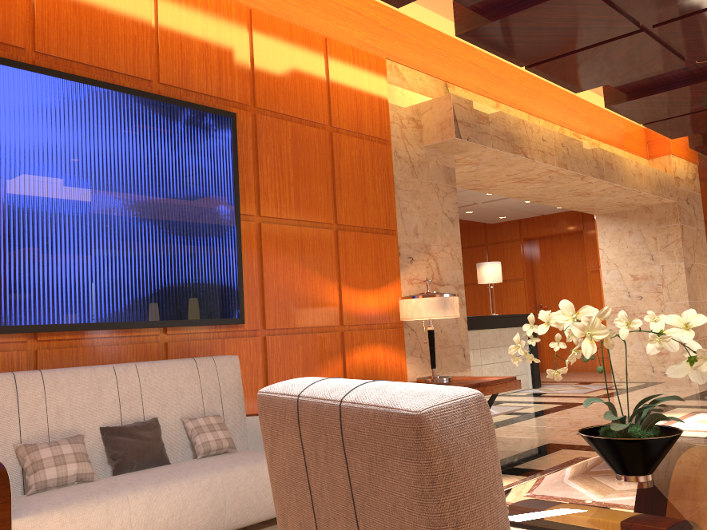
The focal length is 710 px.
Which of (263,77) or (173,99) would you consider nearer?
(173,99)

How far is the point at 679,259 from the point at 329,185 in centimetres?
753

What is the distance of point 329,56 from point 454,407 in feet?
17.1

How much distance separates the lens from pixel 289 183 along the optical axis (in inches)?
206

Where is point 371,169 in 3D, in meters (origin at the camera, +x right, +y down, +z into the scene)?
(0.16, -0.81, 5.99)

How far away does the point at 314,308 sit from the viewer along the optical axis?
5302 millimetres

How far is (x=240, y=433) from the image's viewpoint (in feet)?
13.9

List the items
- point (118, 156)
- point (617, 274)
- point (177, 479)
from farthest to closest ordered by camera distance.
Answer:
point (617, 274), point (118, 156), point (177, 479)

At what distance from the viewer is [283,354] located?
16.5 feet

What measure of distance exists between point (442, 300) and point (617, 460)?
2.87m

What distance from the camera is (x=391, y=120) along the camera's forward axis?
6.34 m

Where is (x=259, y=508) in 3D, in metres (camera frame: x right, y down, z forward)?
(-0.50, 1.29, 3.78)

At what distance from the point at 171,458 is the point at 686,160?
1043 centimetres

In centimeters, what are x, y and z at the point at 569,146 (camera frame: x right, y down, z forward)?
(254, -139, 830)

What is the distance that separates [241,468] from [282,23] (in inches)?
132

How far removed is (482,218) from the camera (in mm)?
12879

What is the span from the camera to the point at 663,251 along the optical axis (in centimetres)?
1115

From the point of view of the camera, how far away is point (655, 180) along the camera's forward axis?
1040cm

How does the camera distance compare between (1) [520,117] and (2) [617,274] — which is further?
(2) [617,274]

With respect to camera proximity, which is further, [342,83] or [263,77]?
[342,83]

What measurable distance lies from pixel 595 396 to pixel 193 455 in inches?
270

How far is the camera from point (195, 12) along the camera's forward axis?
475cm

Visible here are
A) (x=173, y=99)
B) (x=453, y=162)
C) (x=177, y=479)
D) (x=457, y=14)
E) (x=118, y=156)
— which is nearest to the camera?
(x=177, y=479)
